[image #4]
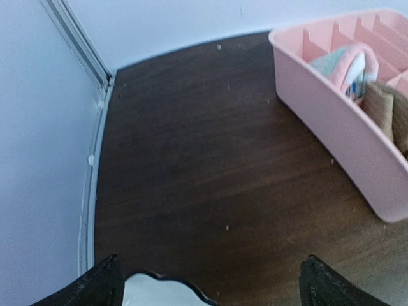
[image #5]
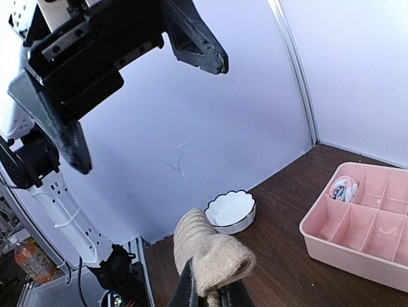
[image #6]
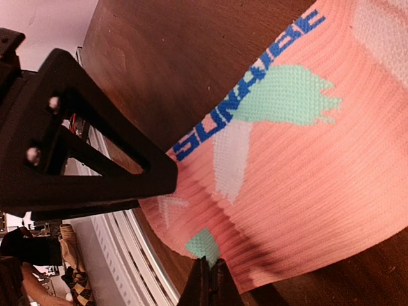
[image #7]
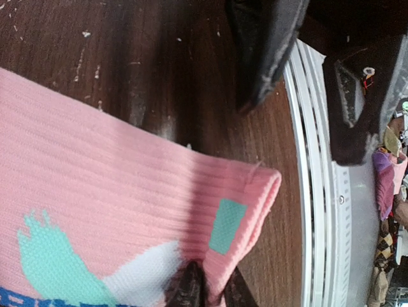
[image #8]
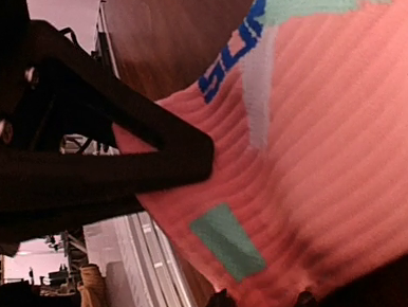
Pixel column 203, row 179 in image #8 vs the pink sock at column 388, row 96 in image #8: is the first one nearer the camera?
No.
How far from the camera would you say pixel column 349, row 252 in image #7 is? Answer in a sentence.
The distance from the camera to pixel column 349, row 252 in image #7 is 225 millimeters.
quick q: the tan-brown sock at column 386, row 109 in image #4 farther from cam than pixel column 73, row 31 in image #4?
No.
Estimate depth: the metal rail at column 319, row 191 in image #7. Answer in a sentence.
The distance between the lens and the metal rail at column 319, row 191 in image #7 is 184 millimeters.
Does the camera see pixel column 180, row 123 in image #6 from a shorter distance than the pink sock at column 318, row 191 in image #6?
No.
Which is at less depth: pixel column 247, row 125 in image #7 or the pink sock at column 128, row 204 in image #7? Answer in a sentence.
In the comparison between pixel column 247, row 125 in image #7 and the pink sock at column 128, row 204 in image #7, the closer to the camera is the pink sock at column 128, row 204 in image #7.
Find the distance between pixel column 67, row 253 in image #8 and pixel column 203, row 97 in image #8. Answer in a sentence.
Pixel column 67, row 253 in image #8 and pixel column 203, row 97 in image #8 sit about 3786 millimeters from each other.
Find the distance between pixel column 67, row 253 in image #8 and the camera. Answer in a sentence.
The image puts pixel column 67, row 253 in image #8 at a depth of 3470 millimeters.
